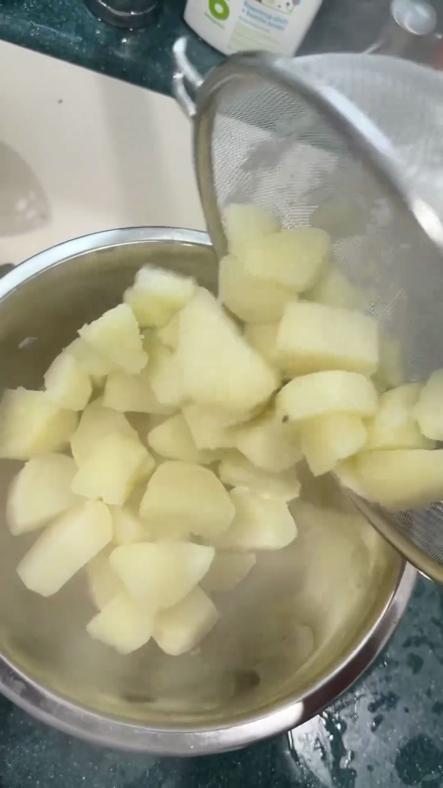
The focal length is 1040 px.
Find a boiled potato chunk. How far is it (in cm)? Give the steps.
Pixel: (220, 360)
Edge pixels: (187, 305), (250, 409)
Apparent size = √((250 - 187)² + (409 - 305)²) = 122 px
True size ≈ 5.2 cm
Distance from the camera = focal length × true size / apparent size = 1040 × 5.2 / 122 = 44.3 cm
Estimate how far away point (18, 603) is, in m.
0.49
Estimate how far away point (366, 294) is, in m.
0.47
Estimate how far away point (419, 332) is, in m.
0.45
